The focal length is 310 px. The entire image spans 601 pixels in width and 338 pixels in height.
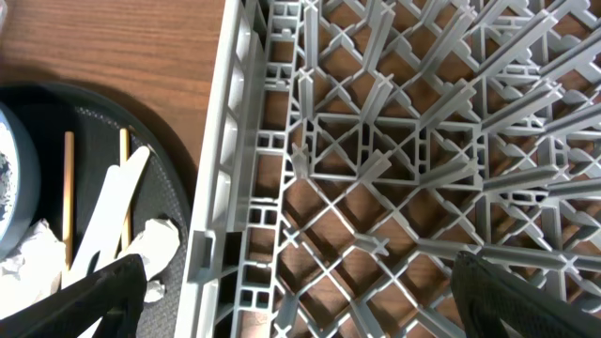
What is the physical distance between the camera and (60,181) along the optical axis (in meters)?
0.29

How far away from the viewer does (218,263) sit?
0.20m

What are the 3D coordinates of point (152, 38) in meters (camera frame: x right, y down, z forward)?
(-0.152, -0.135, 0.317)

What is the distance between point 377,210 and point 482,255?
8.8 cm

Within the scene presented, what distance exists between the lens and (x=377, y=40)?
0.779ft

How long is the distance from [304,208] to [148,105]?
186 millimetres

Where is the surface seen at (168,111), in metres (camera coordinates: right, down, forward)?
(-0.128, -0.056, 0.301)

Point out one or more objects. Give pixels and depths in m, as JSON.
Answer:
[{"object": "napkin", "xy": [154, 246], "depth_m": 0.261}, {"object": "rack", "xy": [377, 161], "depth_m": 0.198}]

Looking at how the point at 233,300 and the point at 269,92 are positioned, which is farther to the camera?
the point at 269,92

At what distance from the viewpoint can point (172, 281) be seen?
267 mm

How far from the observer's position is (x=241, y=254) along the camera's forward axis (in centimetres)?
25.4

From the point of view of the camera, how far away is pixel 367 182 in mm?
252

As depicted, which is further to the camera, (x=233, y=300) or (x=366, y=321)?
(x=233, y=300)

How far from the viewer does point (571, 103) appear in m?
0.27

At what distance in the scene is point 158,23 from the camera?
320mm

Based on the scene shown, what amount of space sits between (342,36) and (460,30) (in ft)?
0.34

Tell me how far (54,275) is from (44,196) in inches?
2.99

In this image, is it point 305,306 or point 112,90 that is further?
point 112,90
